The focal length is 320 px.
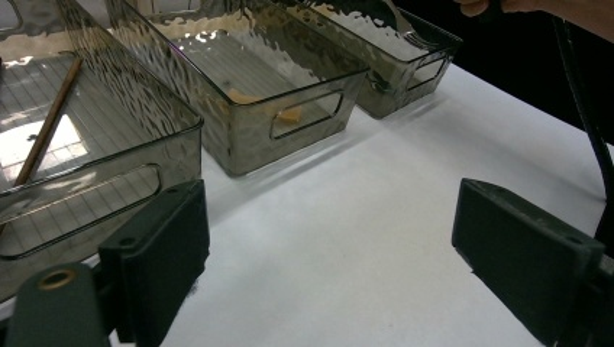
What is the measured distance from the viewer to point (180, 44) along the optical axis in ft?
1.326

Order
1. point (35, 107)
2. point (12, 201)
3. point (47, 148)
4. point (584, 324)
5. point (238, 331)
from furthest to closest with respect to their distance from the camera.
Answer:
point (35, 107) → point (47, 148) → point (238, 331) → point (12, 201) → point (584, 324)

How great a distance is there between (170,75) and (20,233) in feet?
0.528

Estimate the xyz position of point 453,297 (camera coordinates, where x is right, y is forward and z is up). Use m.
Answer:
(0.110, 0.235, -0.093)

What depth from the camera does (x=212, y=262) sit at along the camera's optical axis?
21.5cm

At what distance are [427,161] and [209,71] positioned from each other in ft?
0.895

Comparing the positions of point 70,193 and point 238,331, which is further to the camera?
point 238,331

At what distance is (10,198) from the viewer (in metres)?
0.138

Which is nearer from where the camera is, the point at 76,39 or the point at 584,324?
the point at 584,324

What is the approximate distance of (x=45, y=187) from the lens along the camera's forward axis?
0.480ft

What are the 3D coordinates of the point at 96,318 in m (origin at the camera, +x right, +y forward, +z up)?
(-0.034, 0.050, -0.023)

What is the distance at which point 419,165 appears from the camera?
1.100 feet

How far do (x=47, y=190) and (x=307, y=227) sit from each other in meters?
0.165

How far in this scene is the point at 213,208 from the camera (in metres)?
0.245

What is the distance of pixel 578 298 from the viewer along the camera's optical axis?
6.3cm

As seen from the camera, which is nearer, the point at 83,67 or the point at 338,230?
the point at 338,230

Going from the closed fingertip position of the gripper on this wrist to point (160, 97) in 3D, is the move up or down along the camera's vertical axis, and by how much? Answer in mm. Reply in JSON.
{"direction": "up", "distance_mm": 63}

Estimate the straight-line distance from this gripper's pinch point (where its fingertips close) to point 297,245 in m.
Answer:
0.134

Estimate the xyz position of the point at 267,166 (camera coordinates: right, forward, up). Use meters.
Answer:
(-0.036, 0.288, 0.006)

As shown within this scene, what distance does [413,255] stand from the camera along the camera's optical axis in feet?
0.830

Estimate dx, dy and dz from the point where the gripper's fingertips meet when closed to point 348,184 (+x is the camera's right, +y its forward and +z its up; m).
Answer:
(0.029, 0.180, -0.002)

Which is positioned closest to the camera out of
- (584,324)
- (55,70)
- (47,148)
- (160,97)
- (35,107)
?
(584,324)

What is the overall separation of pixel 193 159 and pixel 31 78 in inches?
8.90

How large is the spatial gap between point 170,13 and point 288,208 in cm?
31.0

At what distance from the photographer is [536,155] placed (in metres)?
0.400

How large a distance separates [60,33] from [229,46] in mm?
184

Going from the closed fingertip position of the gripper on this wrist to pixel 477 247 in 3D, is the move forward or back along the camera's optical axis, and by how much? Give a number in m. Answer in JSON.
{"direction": "back", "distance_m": 0.025}
